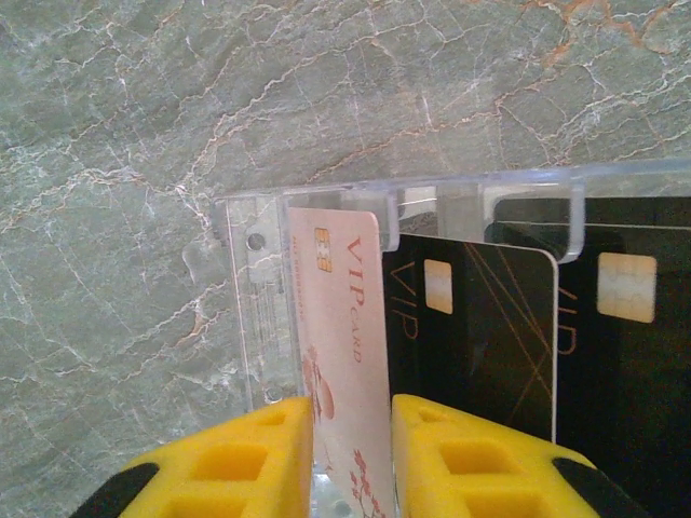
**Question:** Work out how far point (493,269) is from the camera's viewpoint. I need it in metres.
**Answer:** 0.076

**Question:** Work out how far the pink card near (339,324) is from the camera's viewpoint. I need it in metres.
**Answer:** 0.100

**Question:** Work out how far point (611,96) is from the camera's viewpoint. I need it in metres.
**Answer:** 0.151

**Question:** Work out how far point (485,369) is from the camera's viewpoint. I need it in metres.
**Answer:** 0.082

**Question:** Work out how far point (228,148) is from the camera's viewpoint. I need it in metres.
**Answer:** 0.153

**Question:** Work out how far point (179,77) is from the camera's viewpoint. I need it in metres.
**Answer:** 0.149

